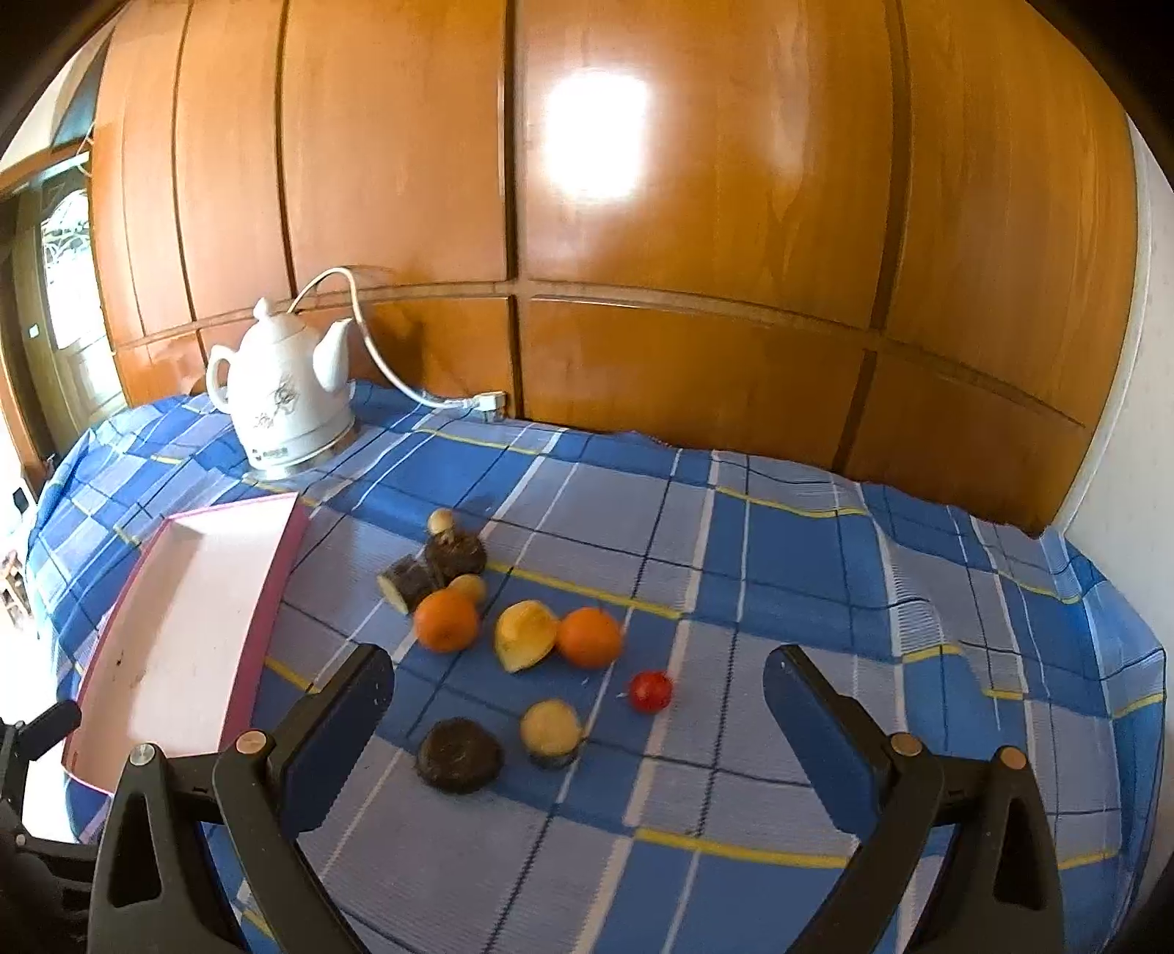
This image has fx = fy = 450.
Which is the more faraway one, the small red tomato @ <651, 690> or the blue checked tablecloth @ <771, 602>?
I'd go with the blue checked tablecloth.
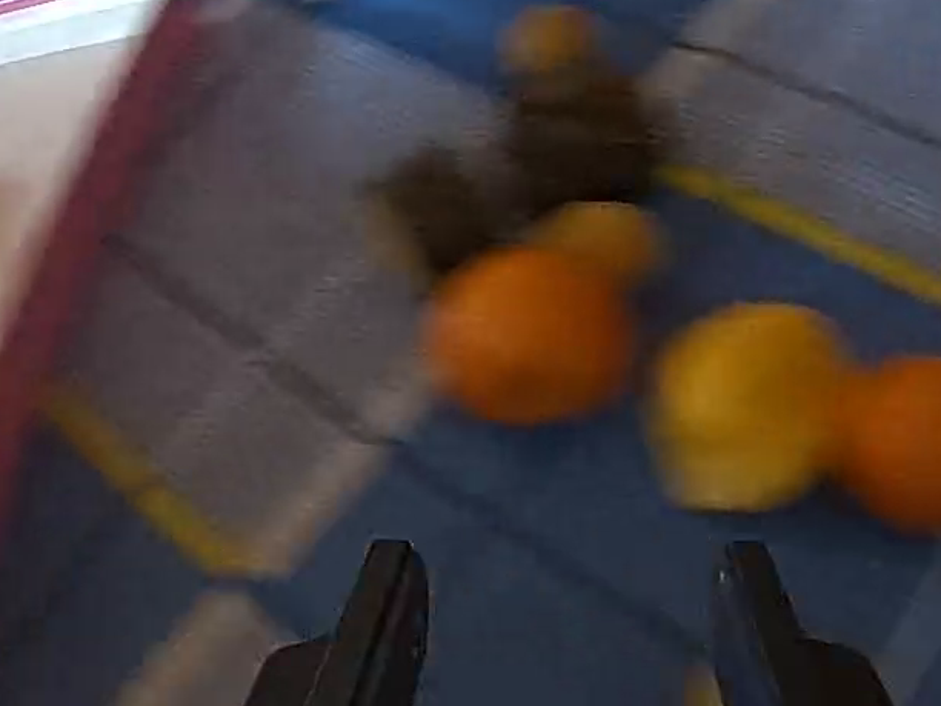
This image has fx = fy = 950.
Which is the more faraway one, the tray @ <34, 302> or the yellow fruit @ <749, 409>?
I'd go with the tray.
